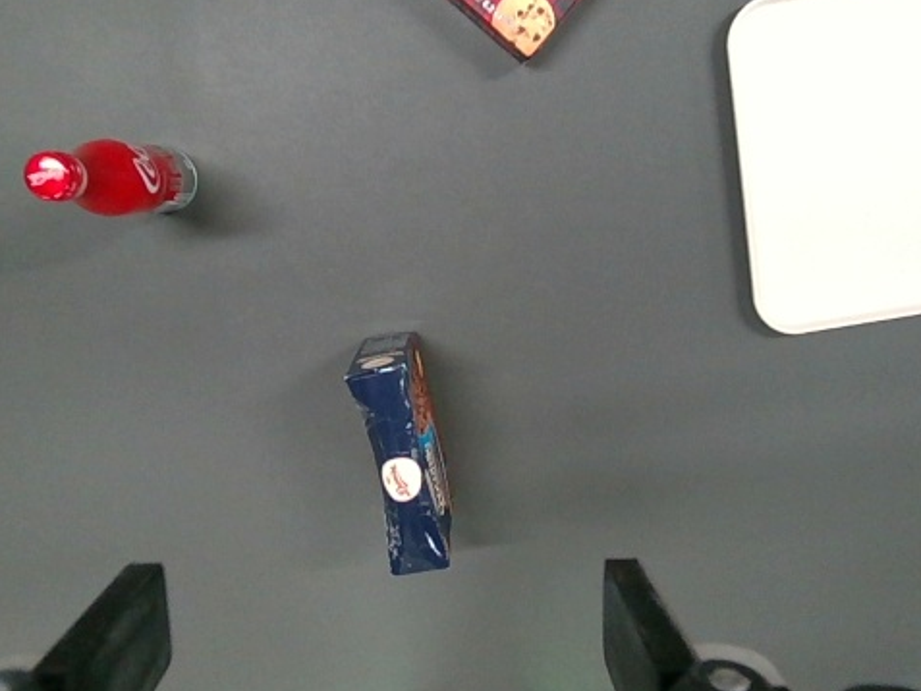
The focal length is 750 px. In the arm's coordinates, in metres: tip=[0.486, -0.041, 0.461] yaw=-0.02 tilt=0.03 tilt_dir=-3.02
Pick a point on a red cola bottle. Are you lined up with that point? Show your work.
Red cola bottle: pixel (109, 176)
Going straight down, the gripper lands at: (433, 297)
Error right in the picture ≈ -0.177 m
Error up in the picture ≈ 0.091 m
Picture right, in the arm's axes = (cos(yaw), sin(yaw)) = (cos(-0.02), sin(-0.02)) = (1.000, -0.020)
Picture up, in the arm's axes = (-sin(yaw), cos(yaw)) = (0.020, 1.000)
Move = error right × picture right + error up × picture up = -0.177 × (1.000, -0.020) + 0.091 × (0.020, 1.000) = (-0.175, 0.095) m
New position = tip + move = (0.486, -0.041) + (-0.175, 0.095) = (0.311, 0.054) m
Distance to move = √((-0.175)² + 0.095²) = 0.199 m
Lined up (within 0.02 m)? 0.199 ≥ 0.02, so no
